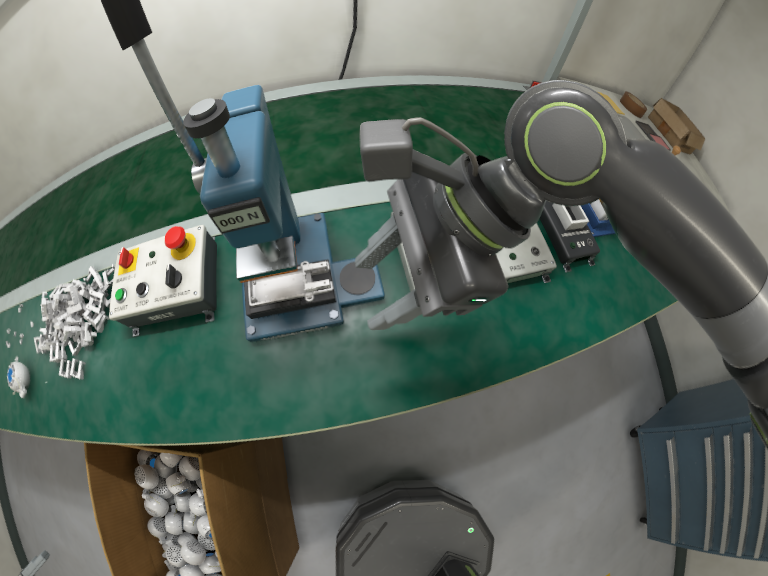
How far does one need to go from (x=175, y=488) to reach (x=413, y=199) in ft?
2.855

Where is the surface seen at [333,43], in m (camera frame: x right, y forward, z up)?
(-0.131, 0.592, 0.635)

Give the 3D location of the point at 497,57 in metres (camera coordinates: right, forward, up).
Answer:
(0.354, 0.695, 0.718)

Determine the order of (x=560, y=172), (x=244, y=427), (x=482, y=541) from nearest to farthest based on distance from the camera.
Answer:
1. (x=560, y=172)
2. (x=244, y=427)
3. (x=482, y=541)

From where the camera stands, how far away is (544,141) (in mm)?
117

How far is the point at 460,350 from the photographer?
1.383 feet

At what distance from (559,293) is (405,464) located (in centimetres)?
87.2

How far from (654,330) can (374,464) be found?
164.1 cm

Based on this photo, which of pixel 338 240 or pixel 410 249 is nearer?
pixel 410 249

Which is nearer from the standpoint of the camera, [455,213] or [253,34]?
[455,213]

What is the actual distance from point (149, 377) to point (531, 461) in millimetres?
1321

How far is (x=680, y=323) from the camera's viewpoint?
1.024 metres

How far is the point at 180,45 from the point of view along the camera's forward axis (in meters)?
0.444

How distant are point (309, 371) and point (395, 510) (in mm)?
642

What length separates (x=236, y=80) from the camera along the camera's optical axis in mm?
607

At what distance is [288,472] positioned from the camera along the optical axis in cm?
95.2

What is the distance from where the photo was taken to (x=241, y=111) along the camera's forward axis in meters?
0.219

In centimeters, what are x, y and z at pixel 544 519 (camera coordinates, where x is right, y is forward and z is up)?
(69.8, 89.8, -100.7)

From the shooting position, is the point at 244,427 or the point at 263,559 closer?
the point at 244,427

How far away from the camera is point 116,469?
0.465 meters

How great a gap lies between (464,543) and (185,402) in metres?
0.887

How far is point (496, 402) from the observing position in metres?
1.103

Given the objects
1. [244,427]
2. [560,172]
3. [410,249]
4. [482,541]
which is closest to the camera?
[560,172]
